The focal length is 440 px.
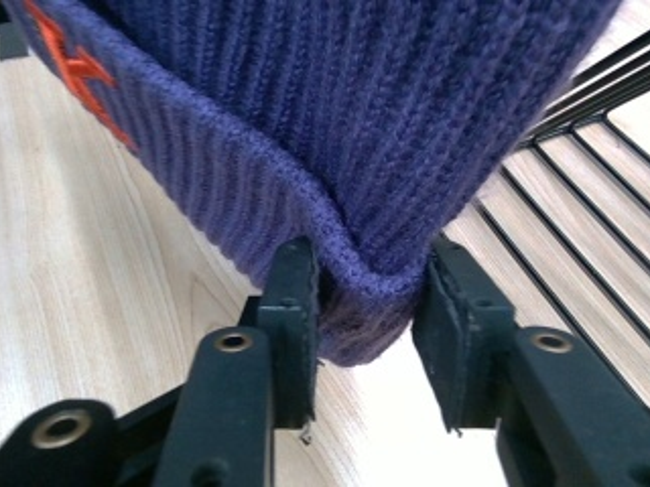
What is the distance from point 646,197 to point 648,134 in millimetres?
60

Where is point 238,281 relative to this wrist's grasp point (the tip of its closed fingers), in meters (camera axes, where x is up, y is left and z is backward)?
(-0.014, 0.056, -0.126)

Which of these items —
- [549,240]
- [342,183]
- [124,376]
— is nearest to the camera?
[342,183]

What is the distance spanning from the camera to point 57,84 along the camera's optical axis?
32.2 centimetres

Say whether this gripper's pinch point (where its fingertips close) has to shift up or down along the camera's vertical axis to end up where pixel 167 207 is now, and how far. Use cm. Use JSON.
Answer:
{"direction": "up", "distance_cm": 2.8}

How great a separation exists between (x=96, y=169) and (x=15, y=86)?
11.3cm

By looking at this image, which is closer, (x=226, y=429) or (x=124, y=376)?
(x=226, y=429)

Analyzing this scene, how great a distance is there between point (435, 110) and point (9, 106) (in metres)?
0.346

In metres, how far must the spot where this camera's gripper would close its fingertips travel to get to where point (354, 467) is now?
0.119

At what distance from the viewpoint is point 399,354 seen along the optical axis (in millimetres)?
216

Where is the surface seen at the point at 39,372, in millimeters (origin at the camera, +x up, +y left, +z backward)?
(-62, 136, -211)

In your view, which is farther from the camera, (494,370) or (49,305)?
(49,305)

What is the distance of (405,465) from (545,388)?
15.3cm

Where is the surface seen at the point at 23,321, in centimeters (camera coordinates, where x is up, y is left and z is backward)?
(-4.0, 15.3, -22.5)

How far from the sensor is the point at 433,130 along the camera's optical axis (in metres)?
0.072

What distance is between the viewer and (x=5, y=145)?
0.289 m

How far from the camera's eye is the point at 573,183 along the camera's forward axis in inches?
10.60

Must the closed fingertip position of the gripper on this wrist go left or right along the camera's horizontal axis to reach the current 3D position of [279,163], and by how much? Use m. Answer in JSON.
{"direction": "left", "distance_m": 0.020}

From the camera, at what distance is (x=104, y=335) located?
0.725 feet

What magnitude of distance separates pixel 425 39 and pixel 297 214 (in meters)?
0.050

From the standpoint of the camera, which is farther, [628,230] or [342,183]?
[628,230]

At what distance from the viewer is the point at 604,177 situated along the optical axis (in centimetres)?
27.5

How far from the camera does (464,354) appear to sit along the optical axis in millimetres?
72

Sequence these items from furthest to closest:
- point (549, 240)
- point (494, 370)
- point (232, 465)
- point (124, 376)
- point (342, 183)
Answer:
point (549, 240) > point (124, 376) > point (342, 183) > point (494, 370) > point (232, 465)

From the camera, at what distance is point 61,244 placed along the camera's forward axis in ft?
0.817

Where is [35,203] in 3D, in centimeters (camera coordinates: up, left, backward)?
(2.4, 17.3, -26.4)

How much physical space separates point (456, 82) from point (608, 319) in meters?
0.212
